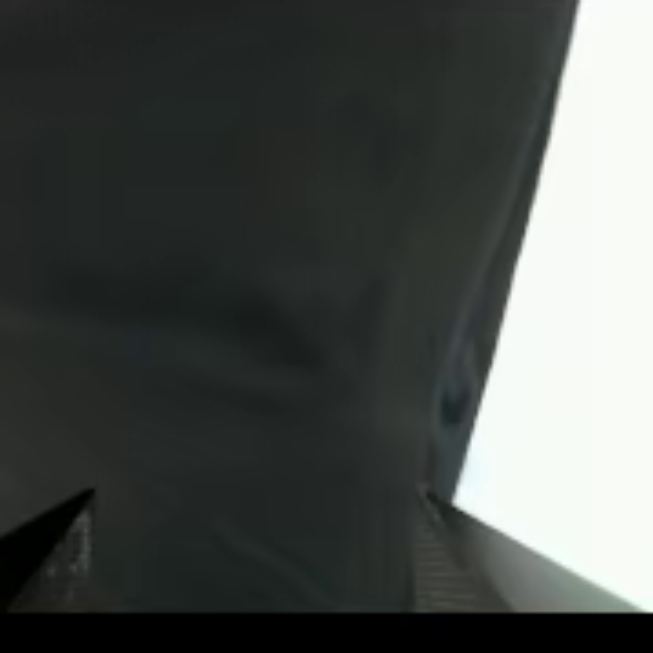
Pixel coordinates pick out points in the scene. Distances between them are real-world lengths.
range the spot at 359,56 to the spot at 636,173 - 0.071 m.
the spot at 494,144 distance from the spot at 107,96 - 0.107 m.
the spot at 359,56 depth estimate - 0.208 m.
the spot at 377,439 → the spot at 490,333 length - 0.057 m.
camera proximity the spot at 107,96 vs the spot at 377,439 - The spot at 107,96.
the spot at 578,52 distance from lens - 0.195 m.
